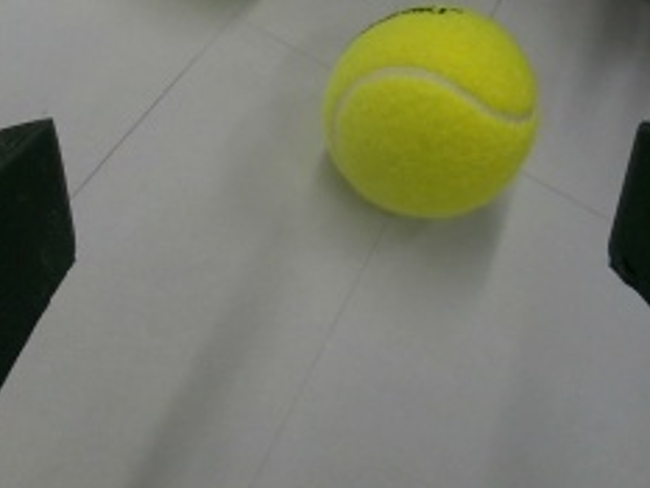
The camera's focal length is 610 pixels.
- How far should the jaws open to grab the tennis ball at pixel x=428, y=96? Give it in mm. Number only.
= 62
- The tennis ball at pixel x=428, y=96 — depth? Give it in mm. Number only.
= 164
